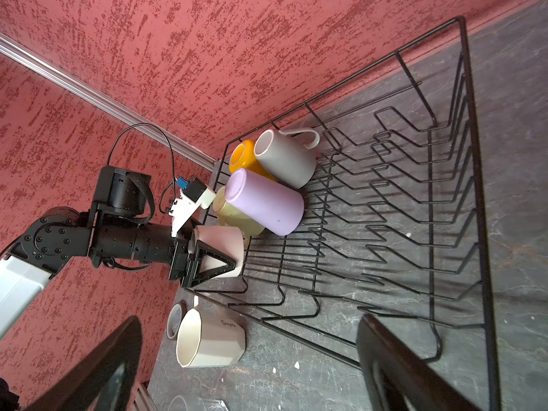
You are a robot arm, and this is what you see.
* **the lilac tumbler at 272,203 left/right of gripper:** right
* **the white mug at 286,158 L/R of the jaws:** right
* **viewer distance to the yellow mug at 244,159:** 48.0 cm
* **fingertip plane to the lilac tumbler at 272,203:** 28.3 cm
* **forward TCP travel left to the white mug at 286,158:** 33.8 cm
